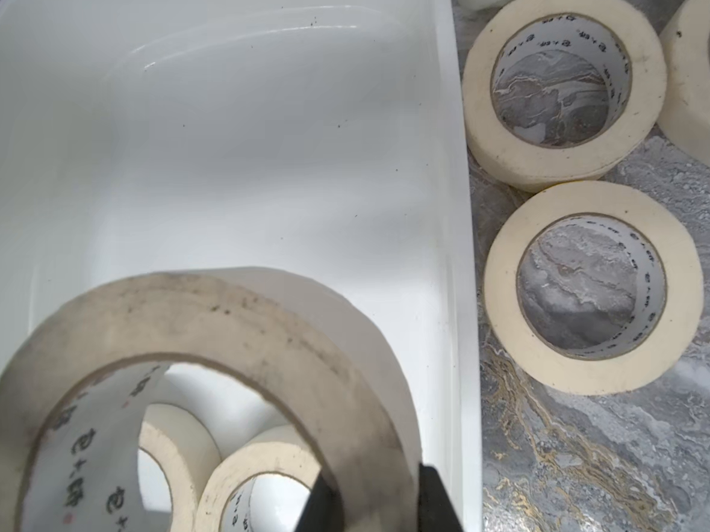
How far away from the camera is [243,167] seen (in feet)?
1.094

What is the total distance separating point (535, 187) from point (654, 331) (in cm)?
10.5

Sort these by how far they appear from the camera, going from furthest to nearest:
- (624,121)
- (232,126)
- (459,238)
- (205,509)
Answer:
(232,126), (205,509), (624,121), (459,238)

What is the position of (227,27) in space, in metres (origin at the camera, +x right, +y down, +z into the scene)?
(-0.106, -0.188, 0.348)

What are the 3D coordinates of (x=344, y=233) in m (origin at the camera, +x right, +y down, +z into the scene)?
(-0.008, -0.023, 0.306)

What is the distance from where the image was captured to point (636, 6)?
26.5 cm

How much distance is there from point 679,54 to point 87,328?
31.0 centimetres

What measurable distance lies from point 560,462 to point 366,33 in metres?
0.319

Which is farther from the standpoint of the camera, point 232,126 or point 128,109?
point 128,109

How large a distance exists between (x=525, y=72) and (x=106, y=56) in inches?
13.99

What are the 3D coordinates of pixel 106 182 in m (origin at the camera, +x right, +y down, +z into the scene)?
(-0.214, -0.068, 0.366)

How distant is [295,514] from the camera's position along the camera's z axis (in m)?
0.297

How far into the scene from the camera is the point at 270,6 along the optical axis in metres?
0.332

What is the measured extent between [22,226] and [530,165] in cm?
36.9

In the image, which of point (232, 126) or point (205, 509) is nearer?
point (205, 509)

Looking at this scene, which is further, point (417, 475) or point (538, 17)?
point (538, 17)

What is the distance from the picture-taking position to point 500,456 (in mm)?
268

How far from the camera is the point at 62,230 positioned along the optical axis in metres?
0.353

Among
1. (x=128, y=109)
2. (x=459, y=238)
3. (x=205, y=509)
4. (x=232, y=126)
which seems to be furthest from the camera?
(x=128, y=109)

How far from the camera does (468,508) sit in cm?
18.6

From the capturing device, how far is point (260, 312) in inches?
3.11

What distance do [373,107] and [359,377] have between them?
26.7cm

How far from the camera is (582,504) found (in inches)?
9.94
